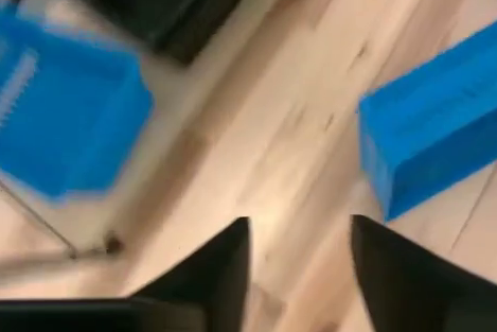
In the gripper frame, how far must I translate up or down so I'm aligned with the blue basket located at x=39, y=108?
up: 0.7 centimetres
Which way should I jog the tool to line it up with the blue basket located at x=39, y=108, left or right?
left
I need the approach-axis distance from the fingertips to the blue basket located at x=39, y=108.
19.7 centimetres
